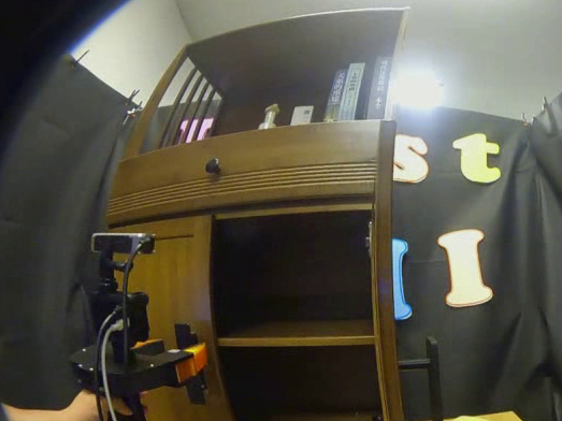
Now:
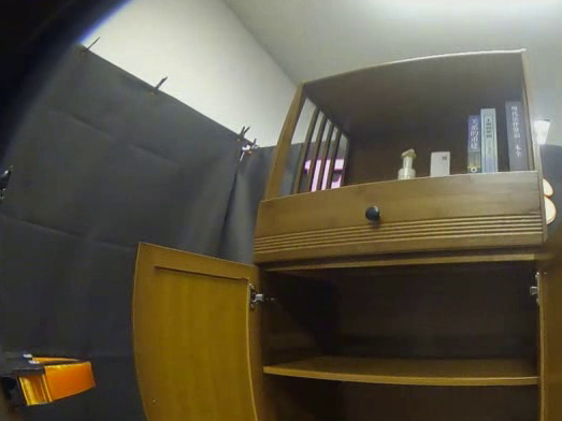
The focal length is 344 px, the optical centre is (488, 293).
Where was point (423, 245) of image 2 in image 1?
[258, 197]
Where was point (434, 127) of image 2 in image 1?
[307, 84]
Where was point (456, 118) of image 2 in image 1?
[325, 73]
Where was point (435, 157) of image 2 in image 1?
[298, 111]
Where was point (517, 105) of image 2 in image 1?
[387, 60]
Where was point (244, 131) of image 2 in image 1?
[133, 95]
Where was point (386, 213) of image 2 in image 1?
[226, 165]
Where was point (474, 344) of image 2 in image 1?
[327, 306]
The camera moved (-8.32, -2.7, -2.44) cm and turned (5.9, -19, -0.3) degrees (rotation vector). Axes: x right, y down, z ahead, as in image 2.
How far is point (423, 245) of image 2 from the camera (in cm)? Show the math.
Same point in image 1: (258, 197)
Lens distortion: too large to triangulate
Depth ≈ 54.5 cm
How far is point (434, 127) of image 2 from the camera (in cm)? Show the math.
Same point in image 1: (307, 84)
Lens distortion: too large to triangulate
Depth ≈ 91.6 cm
